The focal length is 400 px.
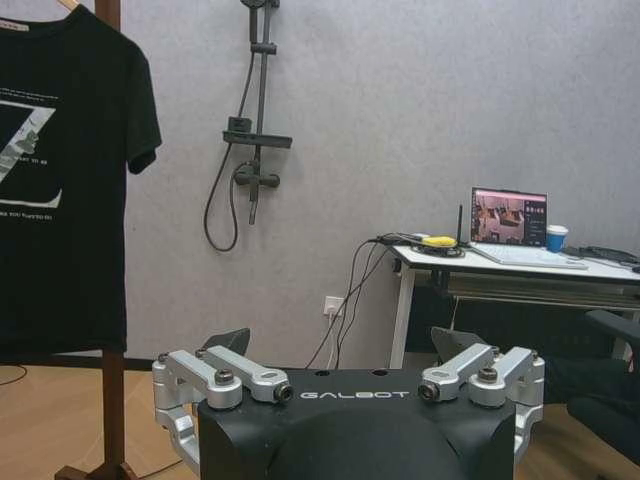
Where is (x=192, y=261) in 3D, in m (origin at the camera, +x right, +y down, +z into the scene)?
(-0.578, 0.072, 1.770)

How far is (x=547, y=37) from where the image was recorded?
1686mm

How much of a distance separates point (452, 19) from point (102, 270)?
1.648 metres

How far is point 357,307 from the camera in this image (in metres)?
1.834

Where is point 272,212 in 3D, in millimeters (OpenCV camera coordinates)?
(-216, -146, 1754)

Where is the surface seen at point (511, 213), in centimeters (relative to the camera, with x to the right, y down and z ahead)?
(78.8, -13.2, 163.0)

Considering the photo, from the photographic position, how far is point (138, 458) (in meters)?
1.325

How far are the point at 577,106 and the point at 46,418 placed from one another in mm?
2542

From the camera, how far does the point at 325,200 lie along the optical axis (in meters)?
1.759

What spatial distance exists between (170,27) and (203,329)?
129.9 centimetres

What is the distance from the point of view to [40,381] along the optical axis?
1703 mm

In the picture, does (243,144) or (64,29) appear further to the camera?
(243,144)

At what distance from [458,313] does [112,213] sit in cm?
111.1

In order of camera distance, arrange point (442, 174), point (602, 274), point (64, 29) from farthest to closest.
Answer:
point (442, 174)
point (602, 274)
point (64, 29)

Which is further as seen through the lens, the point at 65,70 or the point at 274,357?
the point at 274,357

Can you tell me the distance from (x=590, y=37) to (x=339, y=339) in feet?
5.690

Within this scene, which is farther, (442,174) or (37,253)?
(442,174)

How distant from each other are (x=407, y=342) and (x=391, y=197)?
63.5cm

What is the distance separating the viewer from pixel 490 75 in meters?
1.702

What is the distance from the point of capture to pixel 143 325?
1.809 m

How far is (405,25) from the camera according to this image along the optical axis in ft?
5.396

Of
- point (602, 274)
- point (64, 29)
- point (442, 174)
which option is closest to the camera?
point (64, 29)

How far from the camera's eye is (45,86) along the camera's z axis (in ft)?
2.367
